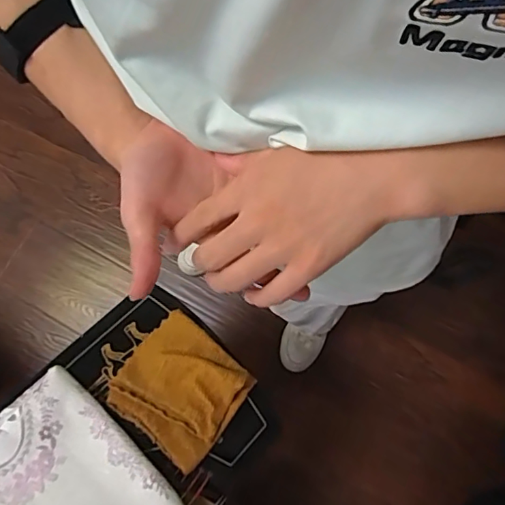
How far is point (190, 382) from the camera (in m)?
0.624
